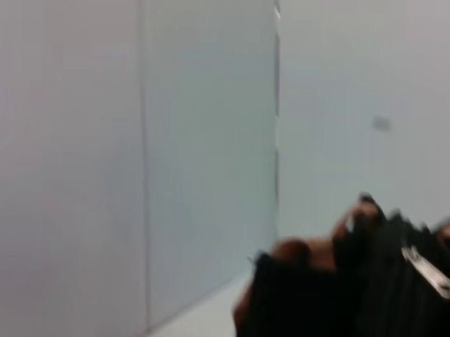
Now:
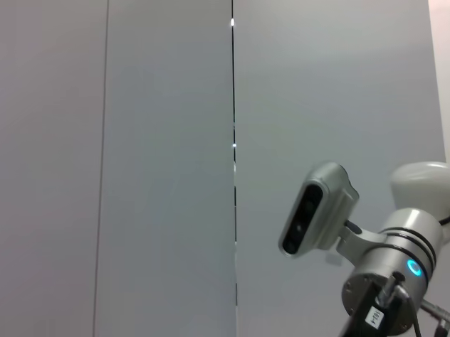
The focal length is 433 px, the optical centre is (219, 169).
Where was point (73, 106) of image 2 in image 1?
out of view
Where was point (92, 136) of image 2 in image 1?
out of view
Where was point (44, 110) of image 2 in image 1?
out of view
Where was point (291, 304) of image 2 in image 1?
[327, 165]
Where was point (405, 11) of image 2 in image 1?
out of view
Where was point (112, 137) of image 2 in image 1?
out of view
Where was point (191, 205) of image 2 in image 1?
[228, 60]
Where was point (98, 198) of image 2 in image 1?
[133, 46]
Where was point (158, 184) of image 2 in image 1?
[194, 35]
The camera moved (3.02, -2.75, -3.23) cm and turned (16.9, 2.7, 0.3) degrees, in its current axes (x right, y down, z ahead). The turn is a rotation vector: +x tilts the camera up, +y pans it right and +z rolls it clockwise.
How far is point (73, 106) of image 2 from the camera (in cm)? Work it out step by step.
In image 1: out of view, so can't triangulate
Estimated depth ≈ 54.7 cm
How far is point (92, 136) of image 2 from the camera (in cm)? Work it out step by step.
In image 1: out of view, so can't triangulate
Estimated depth ≈ 57.2 cm
